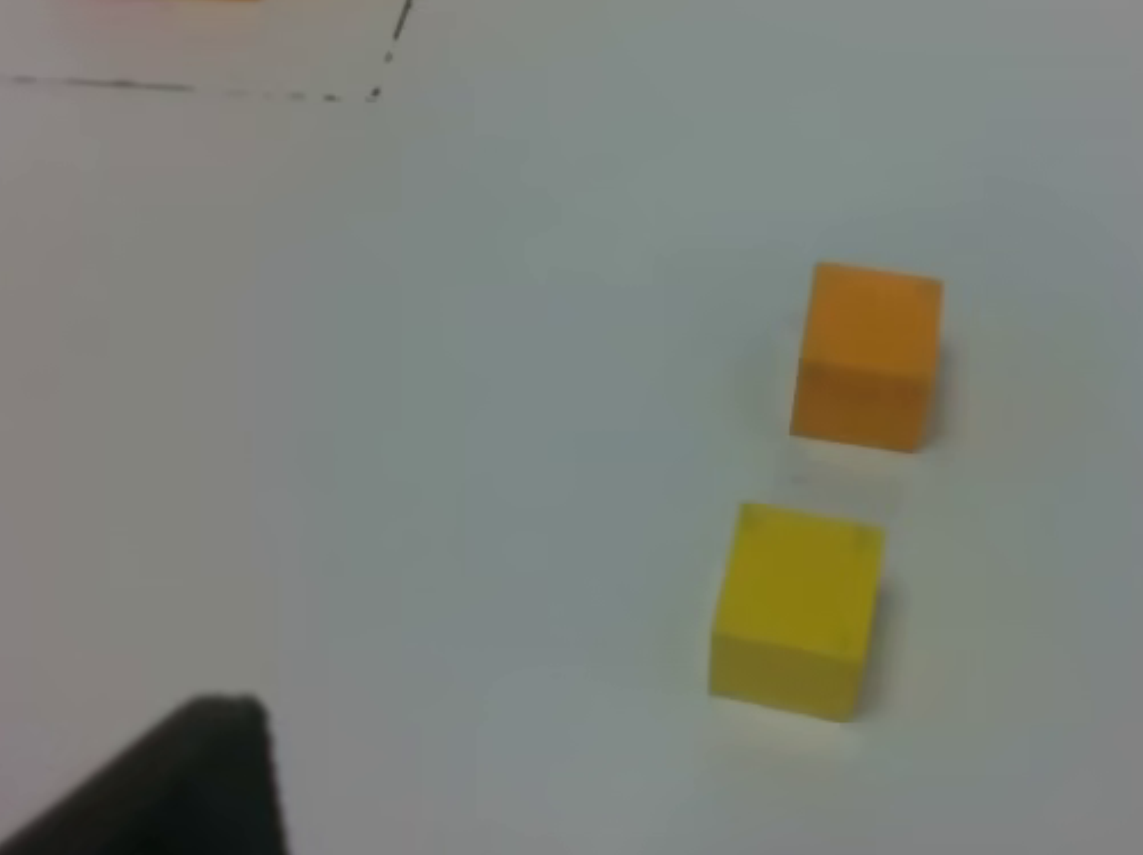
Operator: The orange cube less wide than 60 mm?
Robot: yep
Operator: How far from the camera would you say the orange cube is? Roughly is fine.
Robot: 415 mm
